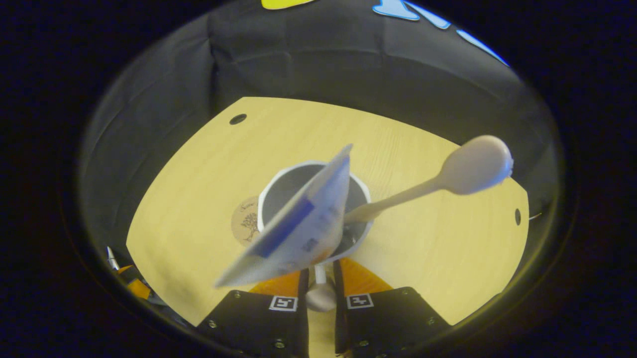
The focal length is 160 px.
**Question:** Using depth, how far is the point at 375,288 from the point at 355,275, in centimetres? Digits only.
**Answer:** 2.2

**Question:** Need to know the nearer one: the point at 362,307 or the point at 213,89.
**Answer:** point at 362,307

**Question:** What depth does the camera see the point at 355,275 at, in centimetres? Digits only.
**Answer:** 10.1

